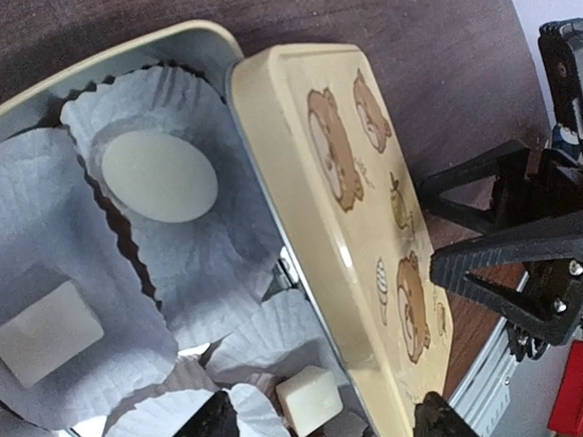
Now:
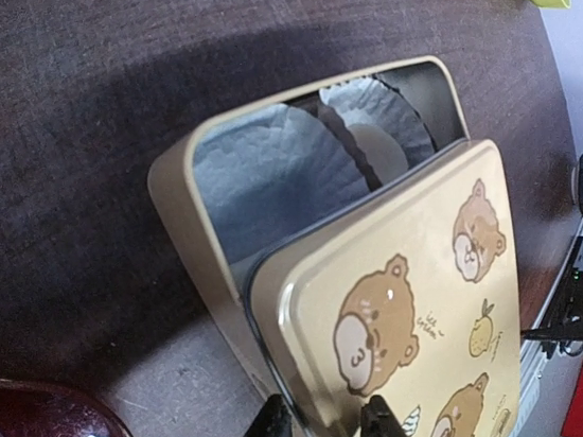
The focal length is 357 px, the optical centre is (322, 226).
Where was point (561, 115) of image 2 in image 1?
[527, 79]
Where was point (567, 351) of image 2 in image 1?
[545, 350]
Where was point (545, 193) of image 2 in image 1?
hidden
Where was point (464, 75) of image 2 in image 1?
[364, 38]
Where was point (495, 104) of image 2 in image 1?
[419, 70]
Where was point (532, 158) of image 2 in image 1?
[482, 133]
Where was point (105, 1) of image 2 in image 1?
out of view
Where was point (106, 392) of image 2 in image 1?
out of view
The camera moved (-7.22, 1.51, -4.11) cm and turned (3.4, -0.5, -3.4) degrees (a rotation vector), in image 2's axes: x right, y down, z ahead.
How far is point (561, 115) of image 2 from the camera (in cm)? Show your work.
In image 1: (527, 79)
Lens distortion: too large to triangulate
Estimated depth ≈ 39.0 cm
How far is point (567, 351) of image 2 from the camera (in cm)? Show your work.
In image 1: (545, 350)
Lens distortion: too large to triangulate
Estimated depth ≈ 43.2 cm
